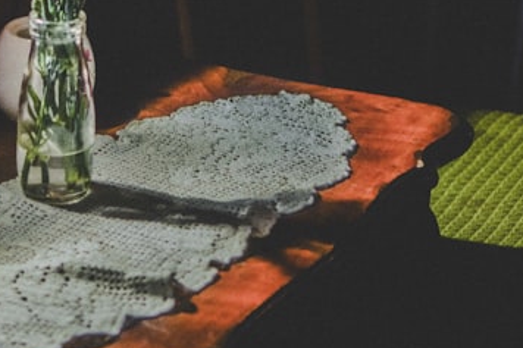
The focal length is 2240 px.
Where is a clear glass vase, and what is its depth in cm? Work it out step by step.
Position in the image: (56, 113)
Opposite edges: (53, 203), (59, 21)
Span in pixels = sqrt((59 - 53)**2 + (203 - 21)**2) = 182 px
Actual span ~ 14.3 cm
Distance from the camera = focal length * actual span / span in pixels = 2240 * 14.3 / 182 = 176.0 cm
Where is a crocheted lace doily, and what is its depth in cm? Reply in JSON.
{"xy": [128, 229], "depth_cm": 172.1}
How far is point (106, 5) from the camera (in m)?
2.33
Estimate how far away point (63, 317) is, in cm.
159.4
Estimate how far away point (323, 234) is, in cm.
171.9
